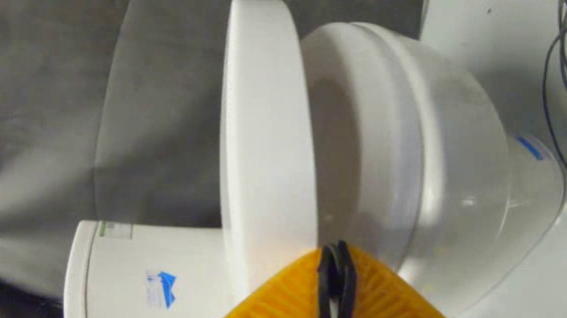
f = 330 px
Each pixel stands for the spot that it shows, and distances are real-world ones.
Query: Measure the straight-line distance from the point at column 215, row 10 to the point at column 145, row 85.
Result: It's about 230 millimetres.
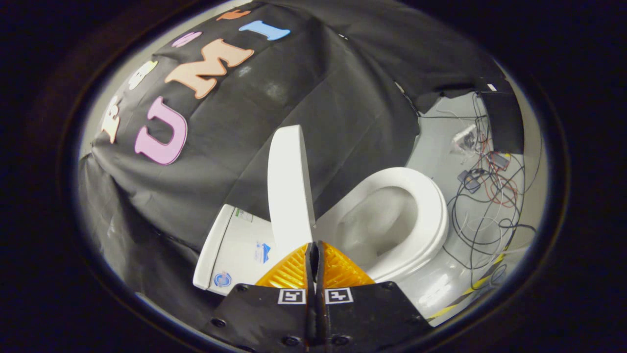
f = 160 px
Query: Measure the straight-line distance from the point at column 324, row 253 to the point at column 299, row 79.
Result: It's about 763 millimetres.
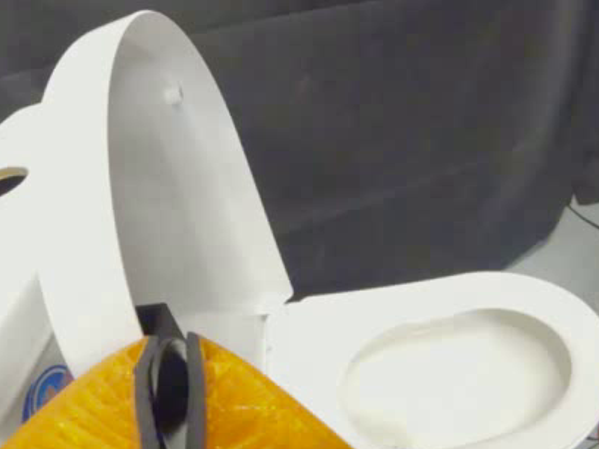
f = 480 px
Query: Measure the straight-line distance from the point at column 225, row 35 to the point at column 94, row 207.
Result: It's about 505 millimetres.
